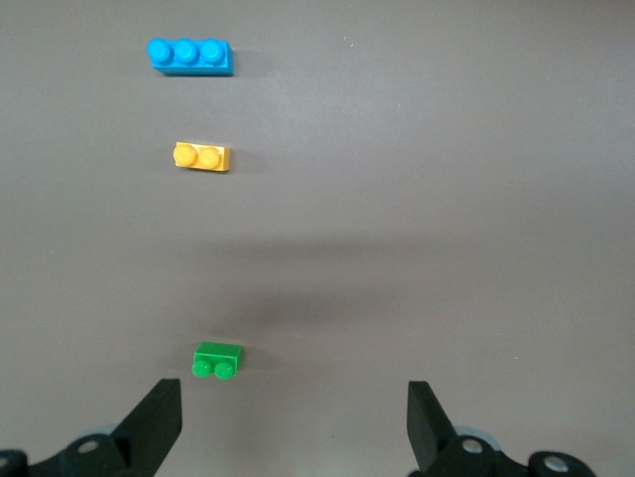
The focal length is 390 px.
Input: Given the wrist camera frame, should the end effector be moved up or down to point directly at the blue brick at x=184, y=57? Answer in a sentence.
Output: Move the hand up.
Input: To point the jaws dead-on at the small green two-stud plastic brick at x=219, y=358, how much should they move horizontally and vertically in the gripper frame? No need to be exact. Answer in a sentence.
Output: Move 14cm left and 14cm down.
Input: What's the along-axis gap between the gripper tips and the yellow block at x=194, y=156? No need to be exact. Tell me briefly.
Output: Roughly 34cm ahead of the tips.
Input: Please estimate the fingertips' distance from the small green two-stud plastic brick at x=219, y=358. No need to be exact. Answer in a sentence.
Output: Distance is 42cm.
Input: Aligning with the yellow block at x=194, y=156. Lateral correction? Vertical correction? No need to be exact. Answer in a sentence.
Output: 15cm left and 14cm up should do it.
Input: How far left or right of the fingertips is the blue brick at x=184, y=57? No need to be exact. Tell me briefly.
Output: Roughly 15cm left.
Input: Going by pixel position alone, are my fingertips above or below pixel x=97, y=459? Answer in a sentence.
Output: The fingertips appear above pixel x=97, y=459 in the image.
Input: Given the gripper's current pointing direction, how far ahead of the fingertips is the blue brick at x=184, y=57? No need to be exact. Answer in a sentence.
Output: It's 32cm.
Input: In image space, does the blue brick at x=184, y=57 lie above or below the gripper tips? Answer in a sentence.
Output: The blue brick at x=184, y=57 appears above the gripper tips in the camera image.
